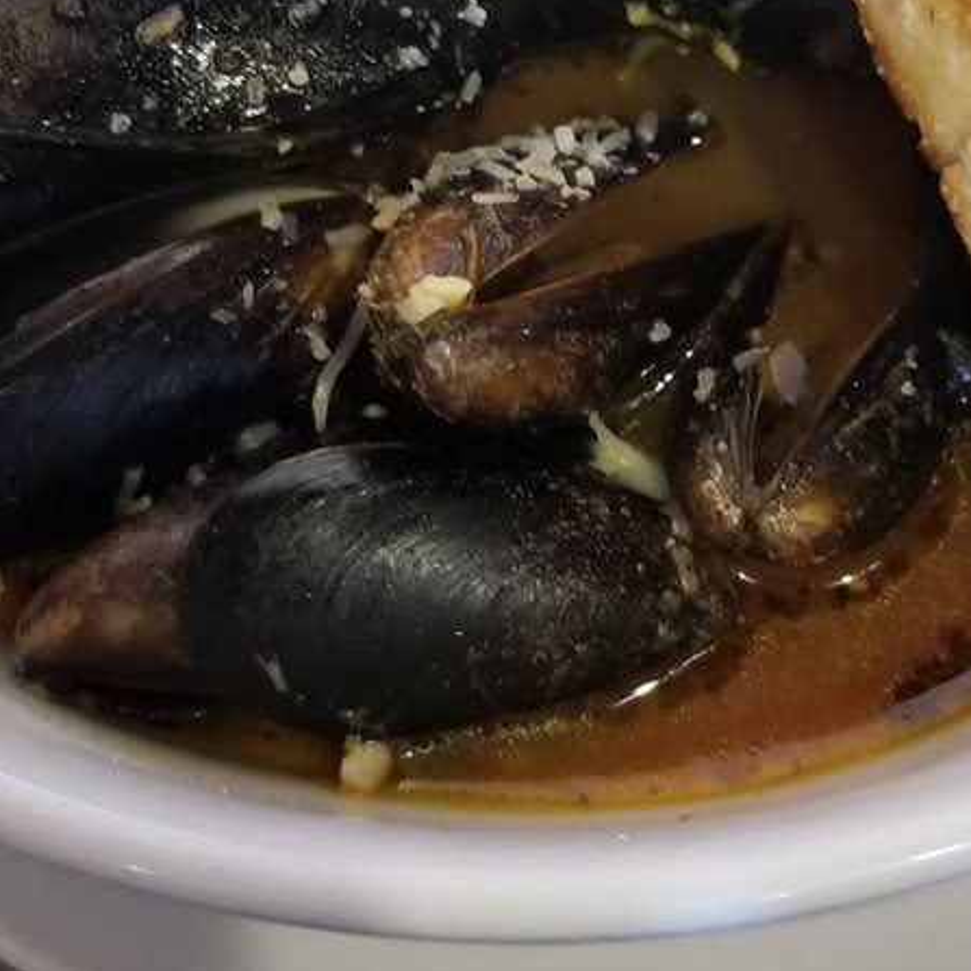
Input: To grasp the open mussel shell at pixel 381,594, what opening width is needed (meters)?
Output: Looks like 0.026 m.
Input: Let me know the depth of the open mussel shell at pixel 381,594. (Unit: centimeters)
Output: 23.3 cm, roughly.
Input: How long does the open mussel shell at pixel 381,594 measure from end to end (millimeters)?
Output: It comes to about 61 mm.
